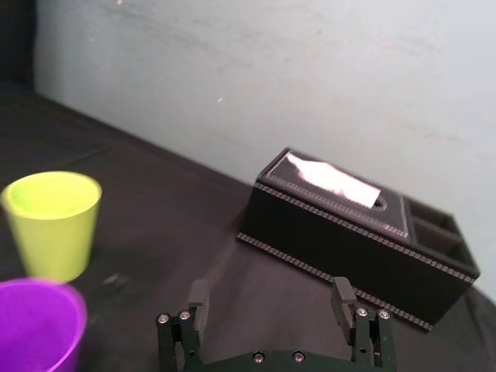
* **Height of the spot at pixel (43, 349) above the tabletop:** 29 millimeters.
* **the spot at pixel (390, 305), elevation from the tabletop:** 16 millimeters.
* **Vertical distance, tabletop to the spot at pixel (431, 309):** 35 millimeters.
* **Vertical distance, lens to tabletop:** 242 millimeters.
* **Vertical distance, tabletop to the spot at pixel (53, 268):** 24 millimeters.
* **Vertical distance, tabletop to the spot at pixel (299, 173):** 96 millimeters.
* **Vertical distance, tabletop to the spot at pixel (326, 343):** 0 millimeters.
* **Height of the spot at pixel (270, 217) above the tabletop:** 54 millimeters.
